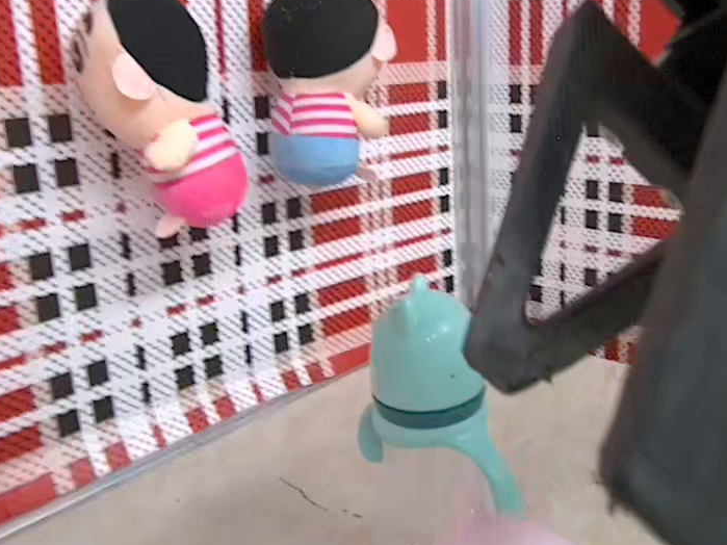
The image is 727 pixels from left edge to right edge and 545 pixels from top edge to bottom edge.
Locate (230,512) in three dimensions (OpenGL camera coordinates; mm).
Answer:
(-100, -176, -570)

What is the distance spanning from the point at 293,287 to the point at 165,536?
1.020ft

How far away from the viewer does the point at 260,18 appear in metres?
0.702

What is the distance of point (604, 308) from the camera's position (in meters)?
0.136

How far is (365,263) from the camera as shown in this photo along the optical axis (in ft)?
2.838

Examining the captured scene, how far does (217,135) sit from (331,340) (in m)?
0.343

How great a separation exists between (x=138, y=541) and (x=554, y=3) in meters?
0.666

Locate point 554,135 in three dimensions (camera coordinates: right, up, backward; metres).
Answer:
(0.039, 0.026, -0.136)

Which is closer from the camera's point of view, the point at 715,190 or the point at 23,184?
the point at 715,190

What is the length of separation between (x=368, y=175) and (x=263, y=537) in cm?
33.1

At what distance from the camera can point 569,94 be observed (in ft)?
0.449

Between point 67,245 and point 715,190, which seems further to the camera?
point 67,245

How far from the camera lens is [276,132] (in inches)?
26.27

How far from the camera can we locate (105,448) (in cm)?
68.8

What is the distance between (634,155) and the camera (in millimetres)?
144

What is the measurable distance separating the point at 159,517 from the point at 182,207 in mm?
227

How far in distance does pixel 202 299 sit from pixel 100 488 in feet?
0.622

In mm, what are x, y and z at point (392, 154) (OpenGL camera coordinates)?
(42, 135, -856)

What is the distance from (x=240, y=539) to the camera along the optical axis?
537 millimetres

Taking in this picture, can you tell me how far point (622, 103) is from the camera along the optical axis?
0.138 m
